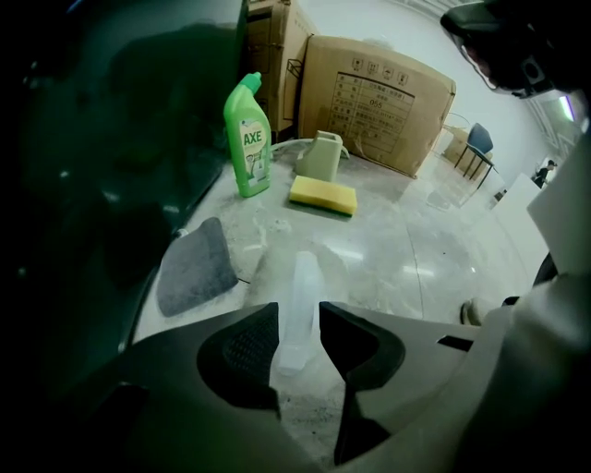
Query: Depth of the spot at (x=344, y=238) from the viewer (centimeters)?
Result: 24.9
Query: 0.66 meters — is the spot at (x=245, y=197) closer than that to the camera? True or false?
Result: true
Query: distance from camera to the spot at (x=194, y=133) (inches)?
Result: 7.2
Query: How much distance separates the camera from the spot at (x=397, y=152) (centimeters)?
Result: 43.7
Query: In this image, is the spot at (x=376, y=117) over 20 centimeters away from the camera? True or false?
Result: true
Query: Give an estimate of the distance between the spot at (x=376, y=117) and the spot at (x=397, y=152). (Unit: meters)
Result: 0.162
